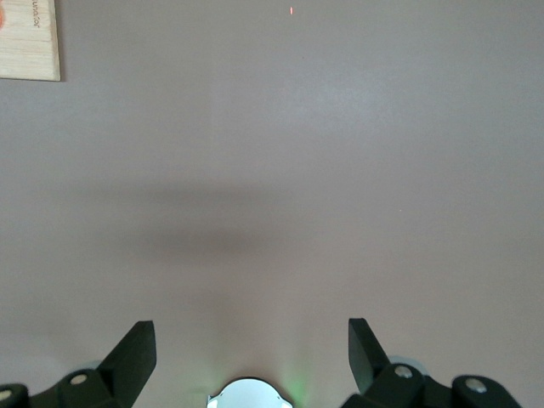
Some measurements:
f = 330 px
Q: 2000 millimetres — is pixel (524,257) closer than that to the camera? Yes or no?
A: Yes.
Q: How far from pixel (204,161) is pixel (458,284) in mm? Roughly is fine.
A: 559 millimetres.
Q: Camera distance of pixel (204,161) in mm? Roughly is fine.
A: 622 millimetres.
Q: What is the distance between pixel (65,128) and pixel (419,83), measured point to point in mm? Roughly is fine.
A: 659 millimetres.
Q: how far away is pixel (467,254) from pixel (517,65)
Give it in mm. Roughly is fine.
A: 352 millimetres.
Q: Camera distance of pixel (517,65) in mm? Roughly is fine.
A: 572 millimetres.
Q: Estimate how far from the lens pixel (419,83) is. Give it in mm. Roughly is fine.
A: 583 millimetres.
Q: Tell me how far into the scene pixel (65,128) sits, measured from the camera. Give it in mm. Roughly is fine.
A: 616 millimetres.
